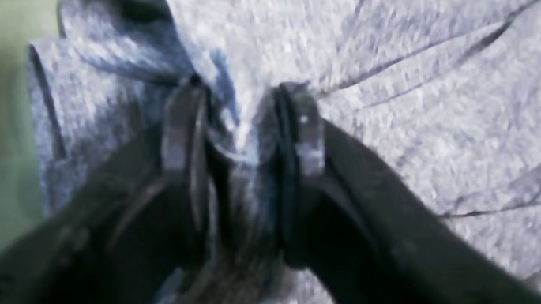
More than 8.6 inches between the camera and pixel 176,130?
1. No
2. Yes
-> 1. No
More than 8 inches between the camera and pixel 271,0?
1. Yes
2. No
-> 2. No
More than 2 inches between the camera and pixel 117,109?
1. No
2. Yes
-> 2. Yes
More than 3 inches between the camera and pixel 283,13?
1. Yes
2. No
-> 1. Yes
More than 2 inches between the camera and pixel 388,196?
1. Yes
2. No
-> 1. Yes
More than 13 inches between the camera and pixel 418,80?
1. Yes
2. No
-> 2. No
